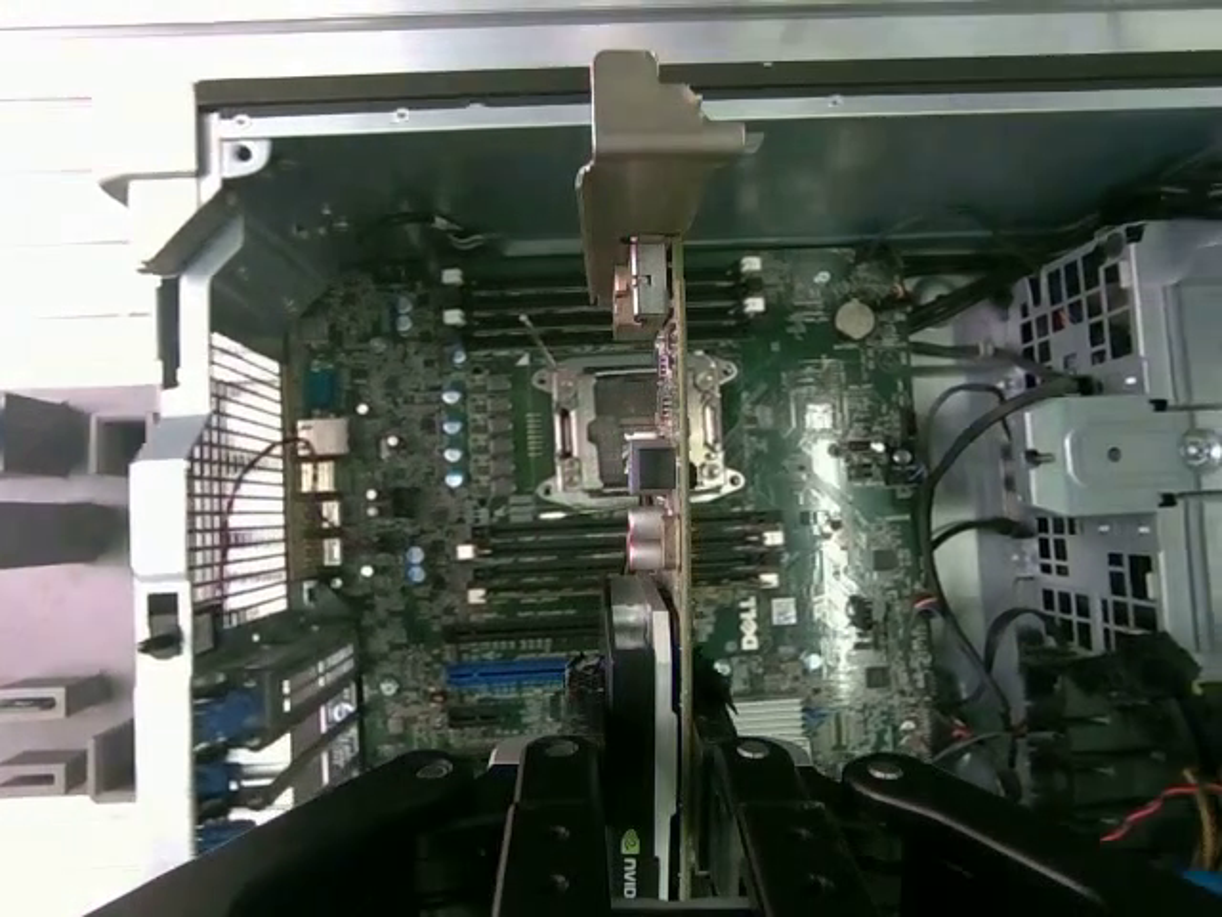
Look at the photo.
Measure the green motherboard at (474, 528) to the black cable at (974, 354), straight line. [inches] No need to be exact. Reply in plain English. Going straight from the green motherboard at (474, 528) to the black cable at (974, 354) covers 11 inches.
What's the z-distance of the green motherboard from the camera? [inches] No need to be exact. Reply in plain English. The z-distance from the camera to the green motherboard is 14 inches.
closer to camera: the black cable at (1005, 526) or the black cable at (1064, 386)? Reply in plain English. Of the black cable at (1005, 526) and the black cable at (1064, 386), the one in front from the camera's view is the black cable at (1064, 386).
